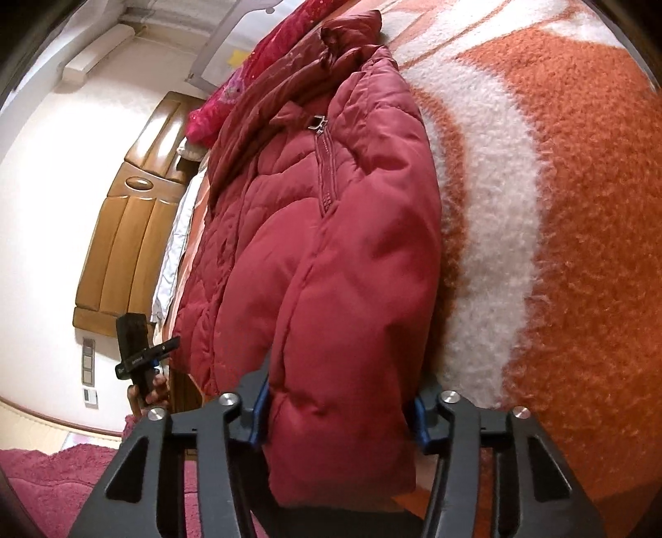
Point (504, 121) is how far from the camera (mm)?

Estimated at 96 mm.

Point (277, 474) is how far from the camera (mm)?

Estimated at 80 mm.

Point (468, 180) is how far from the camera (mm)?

Estimated at 111 mm.

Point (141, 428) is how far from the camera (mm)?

Estimated at 54 mm.

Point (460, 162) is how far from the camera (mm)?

Estimated at 117 mm.

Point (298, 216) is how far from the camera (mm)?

Estimated at 160 mm.

